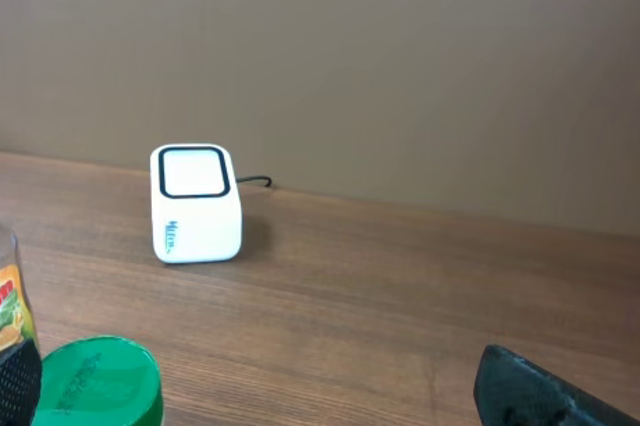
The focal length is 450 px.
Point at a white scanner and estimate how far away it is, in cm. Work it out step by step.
Pixel: (196, 203)
Edges: (152, 204), (239, 201)
Apparent size = sqrt((239 - 152)^2 + (204 - 201)^2) = 87 px
Actual size: about 8.5 cm
Distance from the camera = focal length * actual size / apparent size = 450 * 8.5 / 87 = 44.0 cm
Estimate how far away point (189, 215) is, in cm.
44.0
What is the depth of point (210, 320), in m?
0.38
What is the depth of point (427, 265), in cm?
48.3
